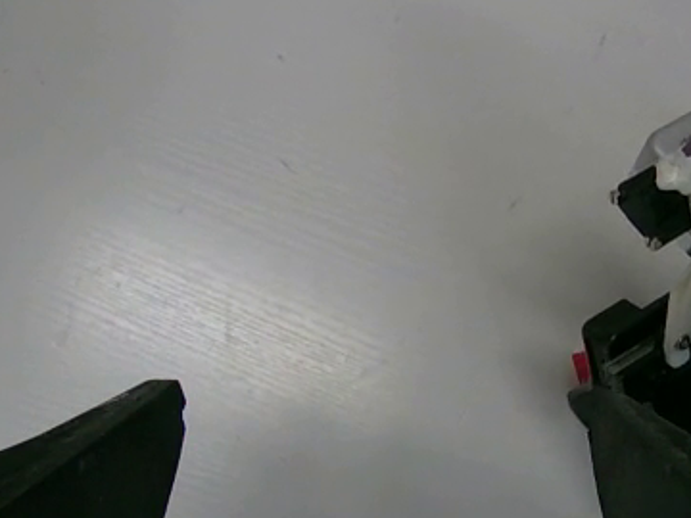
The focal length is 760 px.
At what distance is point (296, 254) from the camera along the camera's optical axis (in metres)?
0.377

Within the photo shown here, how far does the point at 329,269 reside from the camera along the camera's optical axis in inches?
14.83

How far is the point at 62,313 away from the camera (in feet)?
1.203

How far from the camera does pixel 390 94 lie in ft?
1.300

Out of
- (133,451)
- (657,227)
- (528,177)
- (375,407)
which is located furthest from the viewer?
(528,177)

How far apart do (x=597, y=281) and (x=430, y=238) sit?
3.54 inches

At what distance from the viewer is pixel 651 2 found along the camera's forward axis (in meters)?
0.415

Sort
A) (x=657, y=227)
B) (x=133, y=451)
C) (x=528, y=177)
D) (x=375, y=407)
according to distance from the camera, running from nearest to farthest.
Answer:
(x=133, y=451)
(x=657, y=227)
(x=375, y=407)
(x=528, y=177)

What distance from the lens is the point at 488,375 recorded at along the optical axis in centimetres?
37.0

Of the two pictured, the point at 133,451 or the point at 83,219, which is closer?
the point at 133,451

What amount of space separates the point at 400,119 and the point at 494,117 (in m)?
0.050

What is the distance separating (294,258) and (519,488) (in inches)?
6.26

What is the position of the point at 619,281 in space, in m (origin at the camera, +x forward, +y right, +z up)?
(0.382, 0.142, -0.011)

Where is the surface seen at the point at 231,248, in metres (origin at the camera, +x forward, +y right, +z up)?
(0.377, -0.055, 0.005)

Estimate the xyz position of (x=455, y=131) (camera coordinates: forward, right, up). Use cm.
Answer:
(39.4, 5.8, 6.6)

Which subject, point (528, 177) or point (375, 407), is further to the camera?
point (528, 177)

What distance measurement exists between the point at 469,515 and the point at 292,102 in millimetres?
224

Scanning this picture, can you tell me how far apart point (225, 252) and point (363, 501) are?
0.453ft

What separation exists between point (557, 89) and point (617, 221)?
7.8cm

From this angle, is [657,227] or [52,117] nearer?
[657,227]

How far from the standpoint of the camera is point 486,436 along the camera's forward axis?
0.364 metres

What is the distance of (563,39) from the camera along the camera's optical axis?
40.7 centimetres

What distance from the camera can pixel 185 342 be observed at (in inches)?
14.43
